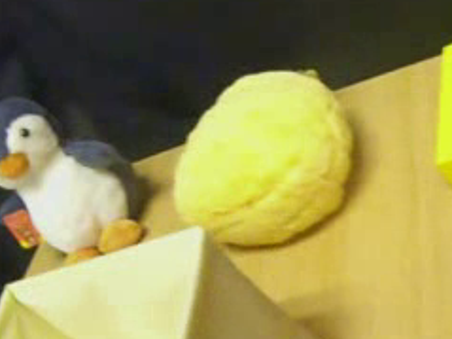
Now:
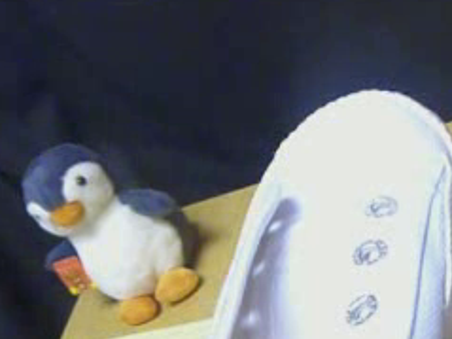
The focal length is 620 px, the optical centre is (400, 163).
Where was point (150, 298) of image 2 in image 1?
[93, 249]
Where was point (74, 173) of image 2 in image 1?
[18, 125]
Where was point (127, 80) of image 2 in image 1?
[84, 39]
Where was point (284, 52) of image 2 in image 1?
[231, 6]
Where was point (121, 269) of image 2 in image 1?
[66, 221]
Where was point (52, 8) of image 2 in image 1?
out of view
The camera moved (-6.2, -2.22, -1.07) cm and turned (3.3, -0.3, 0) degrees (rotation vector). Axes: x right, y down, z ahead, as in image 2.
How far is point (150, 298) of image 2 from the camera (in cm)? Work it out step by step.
In image 1: (93, 249)
Lens distortion: too large to triangulate
Estimated depth: about 65.5 cm
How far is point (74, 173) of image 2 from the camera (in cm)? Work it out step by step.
In image 1: (18, 125)
Lens distortion: too large to triangulate
Estimated depth: about 57.1 cm
